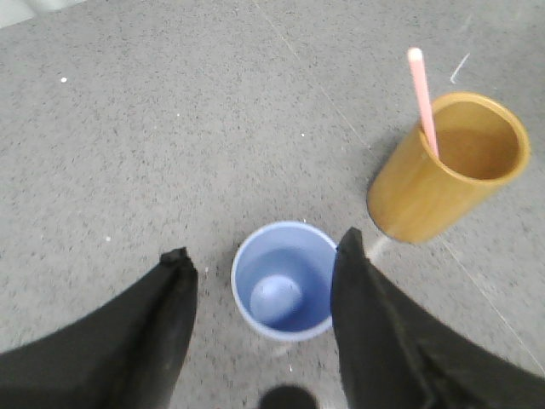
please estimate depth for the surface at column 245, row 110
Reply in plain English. About 46.0 centimetres.
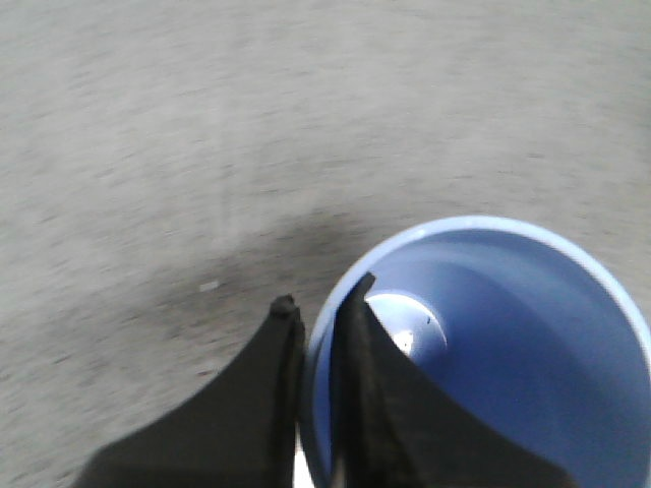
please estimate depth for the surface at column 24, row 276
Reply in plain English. About 23.6 centimetres.
